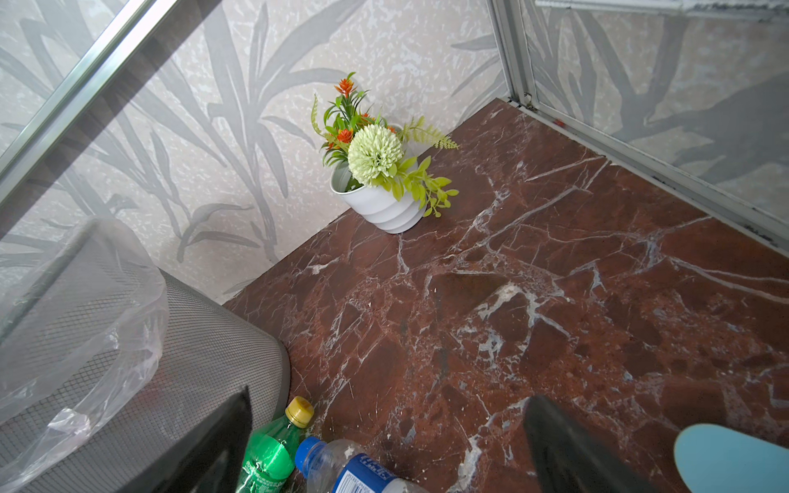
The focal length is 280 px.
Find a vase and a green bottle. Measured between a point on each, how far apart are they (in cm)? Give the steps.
Vase: pixel (393, 214), depth ≈ 40.5 cm
Green bottle: pixel (269, 457), depth ≈ 29.9 cm
Offset in the image plane ≈ 29.1 cm
Depth offset = 40.5 − 29.9 = 10.6 cm
Total distance = √(offset in the image plane² + depth offset²) = √(29.1² + 10.6²) = 31.0 cm
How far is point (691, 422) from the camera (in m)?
0.19
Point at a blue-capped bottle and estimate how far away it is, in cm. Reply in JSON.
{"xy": [335, 466], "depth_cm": 24.4}
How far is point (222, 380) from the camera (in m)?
0.33
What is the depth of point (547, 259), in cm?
29.7
